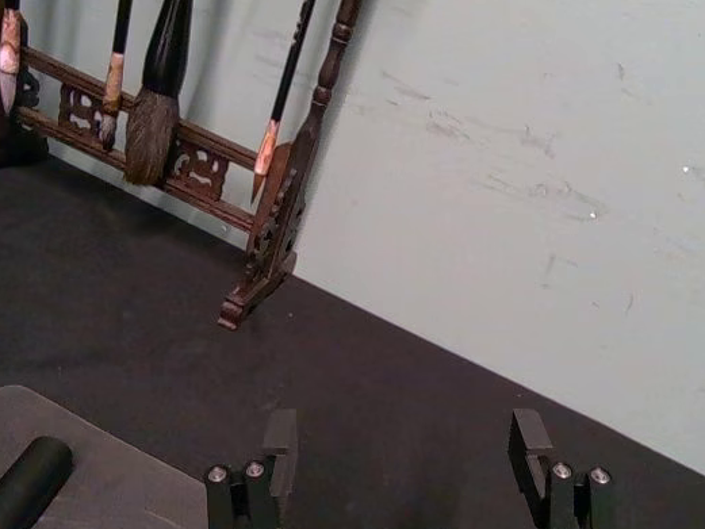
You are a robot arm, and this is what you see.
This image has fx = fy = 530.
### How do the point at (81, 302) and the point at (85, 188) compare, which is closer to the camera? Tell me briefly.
Closer: the point at (81, 302)

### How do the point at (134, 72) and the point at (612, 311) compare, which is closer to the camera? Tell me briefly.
Closer: the point at (612, 311)

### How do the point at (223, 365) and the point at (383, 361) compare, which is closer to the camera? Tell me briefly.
Closer: the point at (223, 365)

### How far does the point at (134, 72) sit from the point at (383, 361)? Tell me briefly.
My estimate is 31.0 cm.

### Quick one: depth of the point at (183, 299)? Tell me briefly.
Roughly 38.0 cm.

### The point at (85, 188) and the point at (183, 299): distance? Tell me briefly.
Roughly 16.7 cm in a straight line.

